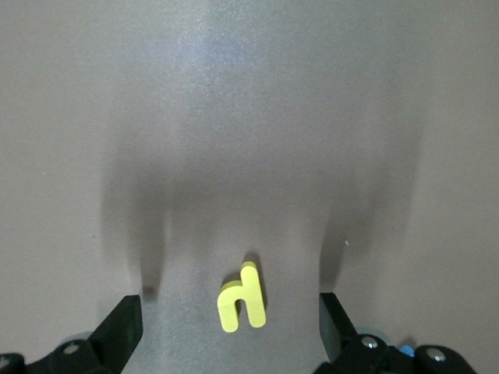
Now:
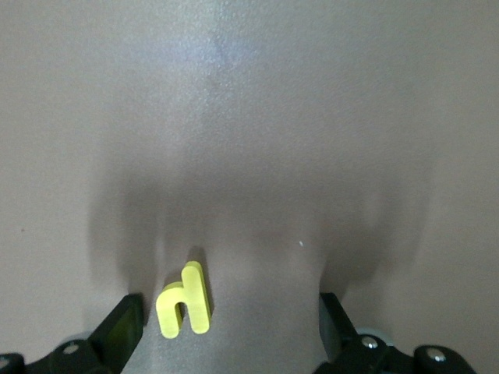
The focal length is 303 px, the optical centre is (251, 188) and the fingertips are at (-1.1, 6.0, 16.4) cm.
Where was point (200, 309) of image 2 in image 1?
[256, 305]
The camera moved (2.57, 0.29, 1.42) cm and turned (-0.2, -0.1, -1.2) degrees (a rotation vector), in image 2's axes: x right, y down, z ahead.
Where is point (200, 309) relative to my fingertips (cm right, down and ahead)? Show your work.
Match in image 1: (256, 305)
Lens distortion: small
Without the rotation = (256, 305) rotated by (0.2, 0.1, 1.2) degrees = (254, 304)
Disparity in x = 254 - 200 = 54 px
Pixels from centre = 254 - 251 = 3 px
Depth = (focal length * move right - pixels from centre * move ahead) / disparity = (303 * 2.57 - 3 * 1.42) / 54 = (778.71 - 4.26) / 54 = 774.45 / 54 = 14.3 cm
Right of the camera = (x - centre x) * depth / focal length = (200 - 251) * 14.3 / 303 = -2.4 cm
Down from the camera = (y - centre y) * depth / focal length = (309 - 188) * 14.3 / 303 = 5.7 cm
Offset = (right, down, depth) - fingertips = (-2.4, 5.7, 14.3) - (-1.1, 6.0, 16.4) = (-1.3, -0.3, -2.1) cm
Between the fingers? yes
